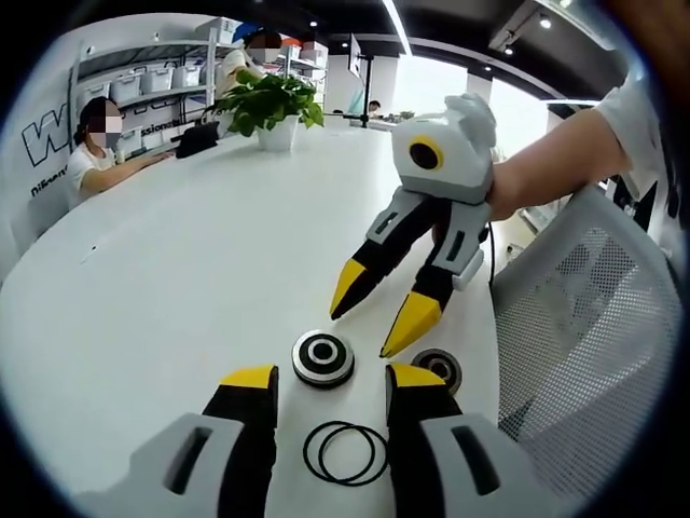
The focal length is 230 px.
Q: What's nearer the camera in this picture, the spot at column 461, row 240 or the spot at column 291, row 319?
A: Closer: the spot at column 461, row 240
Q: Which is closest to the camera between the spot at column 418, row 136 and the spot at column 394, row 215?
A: Should be the spot at column 418, row 136.
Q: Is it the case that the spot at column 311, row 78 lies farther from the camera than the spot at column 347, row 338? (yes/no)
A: yes
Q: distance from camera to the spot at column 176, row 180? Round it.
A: Maybe 0.47 m.
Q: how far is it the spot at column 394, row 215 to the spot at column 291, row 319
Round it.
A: It's about 0.12 m.
